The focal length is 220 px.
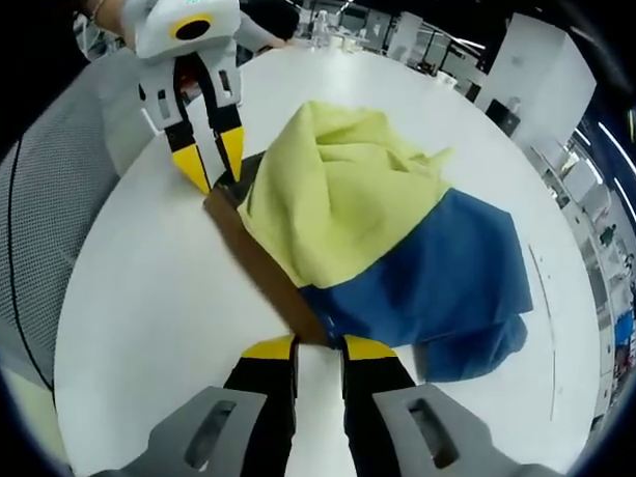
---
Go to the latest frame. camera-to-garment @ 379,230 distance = 12.6 cm
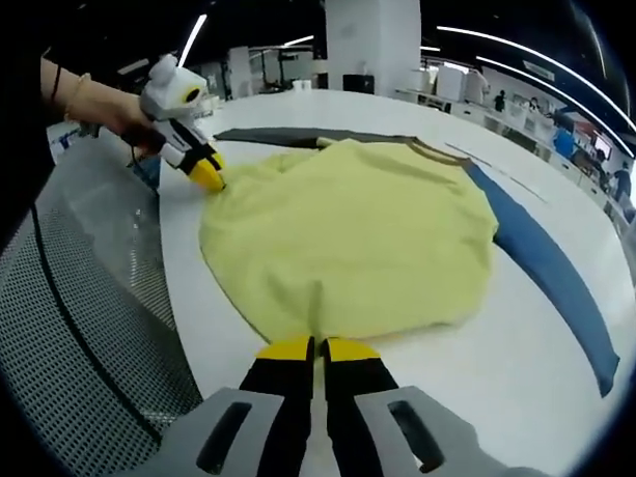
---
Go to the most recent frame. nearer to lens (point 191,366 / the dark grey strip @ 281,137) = point 191,366
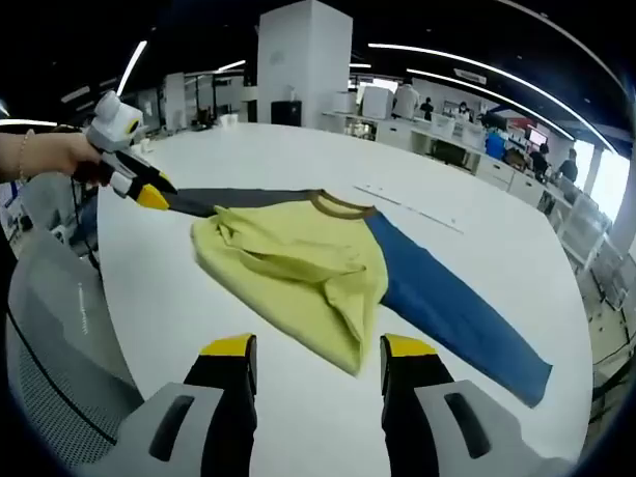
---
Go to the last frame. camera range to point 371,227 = 39.1 cm
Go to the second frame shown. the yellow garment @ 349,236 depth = 19.0 cm
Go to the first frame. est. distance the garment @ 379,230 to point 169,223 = 16.1 cm
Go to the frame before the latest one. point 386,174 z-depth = 26.7 cm
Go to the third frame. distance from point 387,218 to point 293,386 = 35.4 cm
